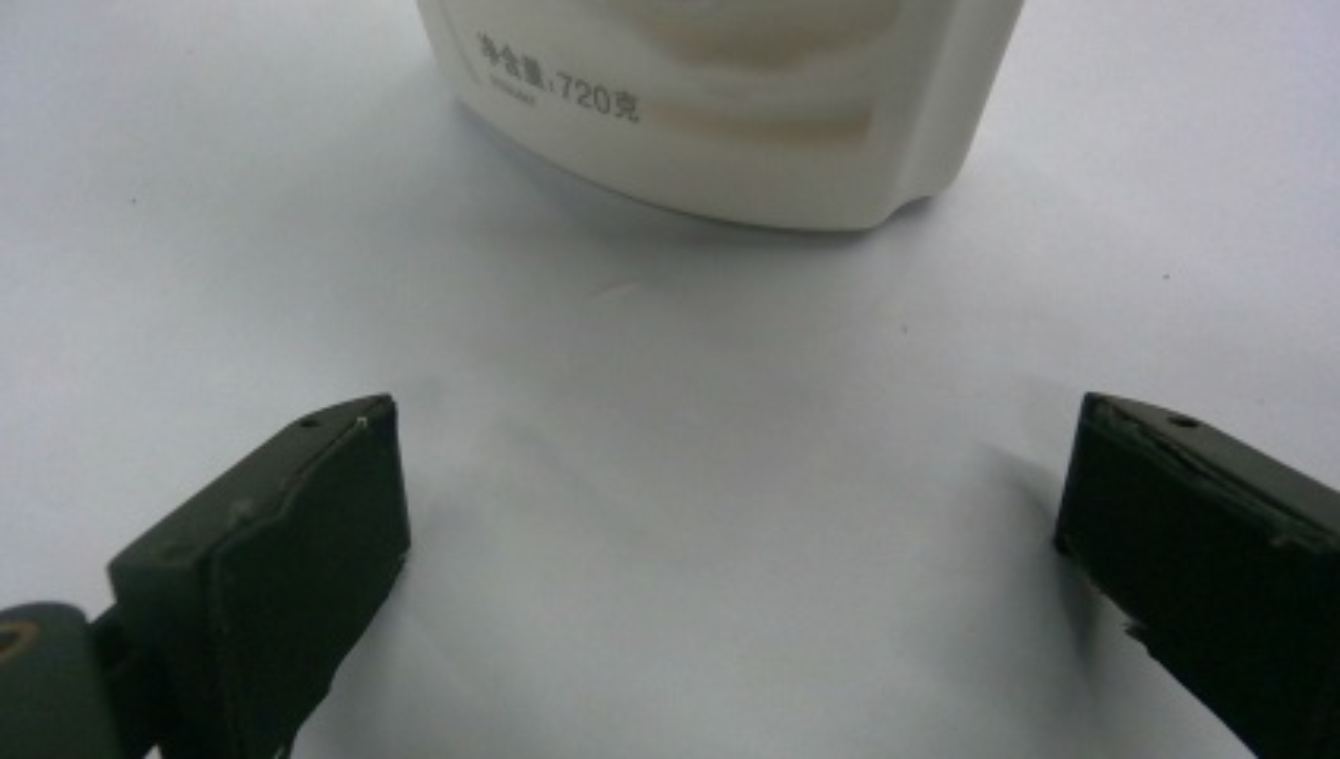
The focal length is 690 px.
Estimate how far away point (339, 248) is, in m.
0.12
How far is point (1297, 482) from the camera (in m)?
0.06
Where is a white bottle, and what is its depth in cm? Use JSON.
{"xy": [756, 112], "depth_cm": 9.5}
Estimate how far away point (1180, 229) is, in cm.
12.0
